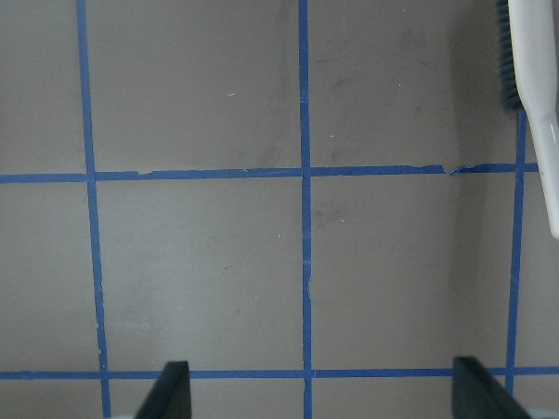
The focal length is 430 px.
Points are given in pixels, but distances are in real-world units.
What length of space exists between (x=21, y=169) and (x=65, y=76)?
0.117 m

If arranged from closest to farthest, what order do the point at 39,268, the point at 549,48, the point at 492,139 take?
the point at 549,48
the point at 492,139
the point at 39,268

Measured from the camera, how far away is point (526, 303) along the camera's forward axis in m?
0.490

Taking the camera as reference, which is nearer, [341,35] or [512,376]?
[341,35]

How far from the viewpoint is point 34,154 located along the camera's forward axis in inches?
19.39

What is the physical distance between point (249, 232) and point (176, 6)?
25.8 centimetres

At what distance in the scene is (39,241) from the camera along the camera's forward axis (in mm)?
503

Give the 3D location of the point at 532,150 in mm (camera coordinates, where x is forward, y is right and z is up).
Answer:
(471, 279, 65)

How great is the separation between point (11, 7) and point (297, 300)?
454 millimetres

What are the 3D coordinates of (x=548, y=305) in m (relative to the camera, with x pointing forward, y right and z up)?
(0.489, 0.310, -0.110)

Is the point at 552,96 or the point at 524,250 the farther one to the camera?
the point at 524,250

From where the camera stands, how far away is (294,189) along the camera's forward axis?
48.6 cm

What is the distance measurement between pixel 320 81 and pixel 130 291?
32.4cm

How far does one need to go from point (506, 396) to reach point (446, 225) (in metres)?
0.389

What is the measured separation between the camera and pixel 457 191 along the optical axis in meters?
0.479

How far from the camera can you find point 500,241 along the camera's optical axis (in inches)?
19.04

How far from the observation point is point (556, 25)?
1.495 ft

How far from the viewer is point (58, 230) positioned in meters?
0.501

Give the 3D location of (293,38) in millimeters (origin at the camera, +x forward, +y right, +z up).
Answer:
(468, 16, 185)

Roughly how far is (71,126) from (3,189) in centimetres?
11.1

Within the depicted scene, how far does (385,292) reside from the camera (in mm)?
495

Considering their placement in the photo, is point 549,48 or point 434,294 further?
point 434,294

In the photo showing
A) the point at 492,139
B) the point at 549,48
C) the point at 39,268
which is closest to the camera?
the point at 549,48
